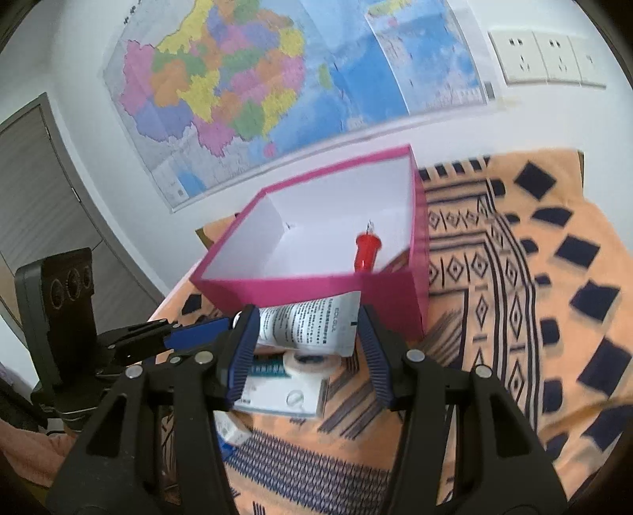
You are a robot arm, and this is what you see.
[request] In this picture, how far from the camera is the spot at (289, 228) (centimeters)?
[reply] About 50.6 centimeters.
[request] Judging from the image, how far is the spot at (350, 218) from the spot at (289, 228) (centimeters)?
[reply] About 13.8 centimeters.
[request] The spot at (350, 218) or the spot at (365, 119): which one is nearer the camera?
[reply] The spot at (365, 119).
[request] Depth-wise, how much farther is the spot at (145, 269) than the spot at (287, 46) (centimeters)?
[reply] About 95.6 centimeters.
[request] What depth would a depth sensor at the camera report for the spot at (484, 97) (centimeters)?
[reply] About 23.4 centimeters.
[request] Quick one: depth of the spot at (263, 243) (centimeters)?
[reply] About 45.3 centimeters.
